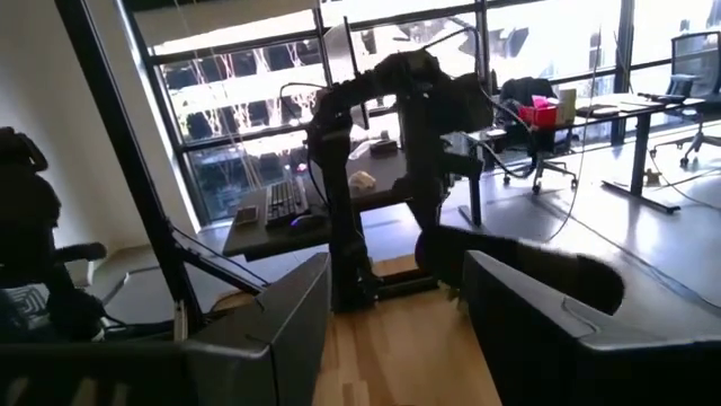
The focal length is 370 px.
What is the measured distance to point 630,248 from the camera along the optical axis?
2508 mm

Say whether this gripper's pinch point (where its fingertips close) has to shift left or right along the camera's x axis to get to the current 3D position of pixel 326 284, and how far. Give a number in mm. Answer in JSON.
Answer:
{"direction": "left", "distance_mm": 21}

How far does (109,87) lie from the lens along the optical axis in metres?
0.607

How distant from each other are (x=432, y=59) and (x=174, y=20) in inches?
142.62

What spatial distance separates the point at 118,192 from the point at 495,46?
4.068 m

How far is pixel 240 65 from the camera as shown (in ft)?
11.503

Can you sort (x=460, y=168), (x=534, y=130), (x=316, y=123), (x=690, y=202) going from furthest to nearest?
(x=690, y=202), (x=534, y=130), (x=316, y=123), (x=460, y=168)

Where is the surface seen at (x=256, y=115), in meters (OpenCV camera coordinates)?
(-1.119, -0.892, 3.667)

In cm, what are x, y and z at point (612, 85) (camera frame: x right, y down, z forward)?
(283.6, -137.0, 415.2)

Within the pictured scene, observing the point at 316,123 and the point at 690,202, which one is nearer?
the point at 316,123

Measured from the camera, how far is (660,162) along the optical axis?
3689mm

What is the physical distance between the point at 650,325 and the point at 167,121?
160.20 inches

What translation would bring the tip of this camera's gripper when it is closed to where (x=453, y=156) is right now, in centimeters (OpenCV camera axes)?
(11.5, -8.8, 41.8)

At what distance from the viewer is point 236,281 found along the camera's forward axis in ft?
2.683

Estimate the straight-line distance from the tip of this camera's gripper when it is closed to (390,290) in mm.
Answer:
796

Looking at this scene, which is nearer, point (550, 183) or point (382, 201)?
point (382, 201)

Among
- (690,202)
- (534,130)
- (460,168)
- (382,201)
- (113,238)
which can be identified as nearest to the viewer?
(460,168)

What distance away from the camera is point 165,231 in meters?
0.744

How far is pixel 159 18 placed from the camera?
3.235 m

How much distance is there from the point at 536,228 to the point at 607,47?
2.560 m

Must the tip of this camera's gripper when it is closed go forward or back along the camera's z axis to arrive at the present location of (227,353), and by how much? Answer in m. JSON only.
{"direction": "back", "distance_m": 0.065}

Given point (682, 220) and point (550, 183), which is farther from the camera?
point (550, 183)

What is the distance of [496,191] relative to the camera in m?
3.773

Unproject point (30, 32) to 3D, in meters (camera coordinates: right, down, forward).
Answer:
(-2.560, -1.306, 2.741)

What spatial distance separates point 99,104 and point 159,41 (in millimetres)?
3320

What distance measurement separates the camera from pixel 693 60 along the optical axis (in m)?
3.877

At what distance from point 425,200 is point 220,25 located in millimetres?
3599
